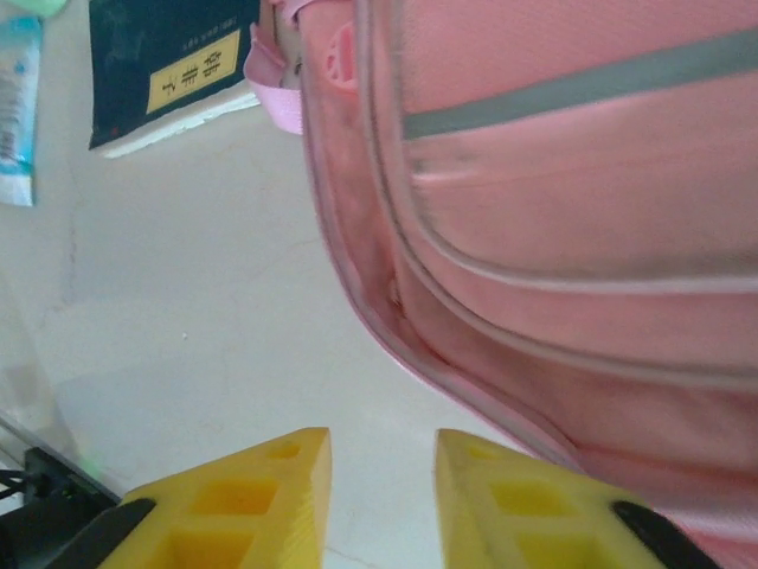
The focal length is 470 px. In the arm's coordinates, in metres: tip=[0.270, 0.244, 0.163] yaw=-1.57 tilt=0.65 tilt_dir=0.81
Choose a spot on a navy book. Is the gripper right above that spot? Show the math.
Navy book: pixel (167, 65)
Where the gripper would land: (501, 368)
Error right in the image ≈ -0.242 m
Error up in the image ≈ 0.178 m
Image right, in the arm's axes = (cos(yaw), sin(yaw)) = (cos(-1.57), sin(-1.57)) = (0.001, -1.000)
Image up, in the arm's axes = (-sin(yaw), cos(yaw)) = (1.000, 0.001)
Move = error right · image right + error up · image up = -0.242 · (0.001, -1.000) + 0.178 · (1.000, 0.001) = (0.178, 0.242) m
Goal = tip + move = (0.270, 0.244) + (0.178, 0.242) = (0.448, 0.486) m
Distance to move = √(0.178² + 0.242²) = 0.300 m
Lined up (within 0.02 m)? 0.300 ≥ 0.02, so no
